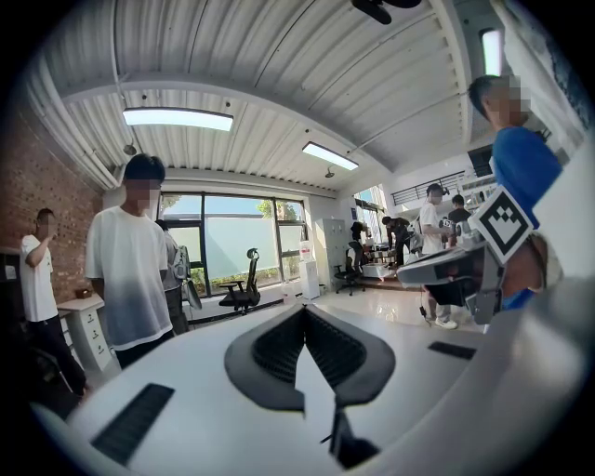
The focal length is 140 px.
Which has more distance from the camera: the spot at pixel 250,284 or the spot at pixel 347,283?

spot at pixel 347,283

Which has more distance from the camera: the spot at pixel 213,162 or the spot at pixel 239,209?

spot at pixel 239,209

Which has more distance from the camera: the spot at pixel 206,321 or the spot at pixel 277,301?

spot at pixel 277,301

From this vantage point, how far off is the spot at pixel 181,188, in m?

2.2

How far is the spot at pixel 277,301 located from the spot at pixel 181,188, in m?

3.1

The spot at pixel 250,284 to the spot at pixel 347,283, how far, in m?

2.5

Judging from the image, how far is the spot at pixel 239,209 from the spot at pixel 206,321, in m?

2.4

